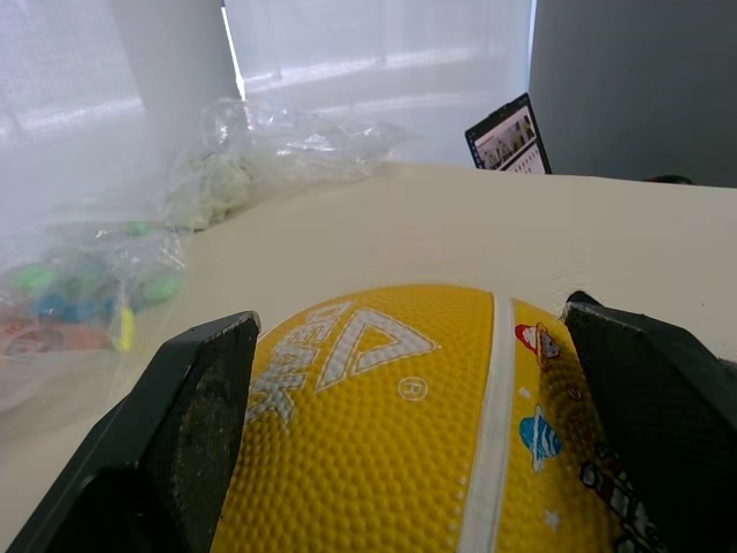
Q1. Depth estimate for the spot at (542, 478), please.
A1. Roughly 7.3 centimeters.

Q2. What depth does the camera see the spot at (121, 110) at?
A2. Roughly 67.3 centimeters.

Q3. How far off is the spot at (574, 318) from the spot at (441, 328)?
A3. Roughly 2.8 centimeters.

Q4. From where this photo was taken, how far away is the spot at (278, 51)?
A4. Roughly 91.0 centimeters.

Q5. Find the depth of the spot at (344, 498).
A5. Roughly 7.3 centimeters.

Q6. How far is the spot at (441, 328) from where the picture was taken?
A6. Roughly 10.0 centimeters.

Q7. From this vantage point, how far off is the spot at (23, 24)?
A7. Roughly 54.7 centimeters.

